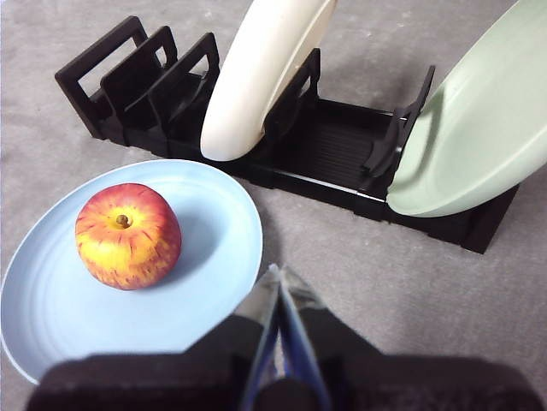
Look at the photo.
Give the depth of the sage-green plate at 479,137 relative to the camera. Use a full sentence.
Measured from the camera, the sage-green plate at 479,137 is 27.6 cm away.
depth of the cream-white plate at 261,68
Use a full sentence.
The distance from the camera to the cream-white plate at 261,68 is 22.5 cm.
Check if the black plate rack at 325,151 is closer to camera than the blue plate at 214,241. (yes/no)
no
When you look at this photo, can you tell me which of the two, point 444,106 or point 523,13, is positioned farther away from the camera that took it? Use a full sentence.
As for point 444,106 and point 523,13, the farther away is point 444,106.
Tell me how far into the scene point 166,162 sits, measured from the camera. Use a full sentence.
The picture puts point 166,162 at a depth of 34.8 cm.
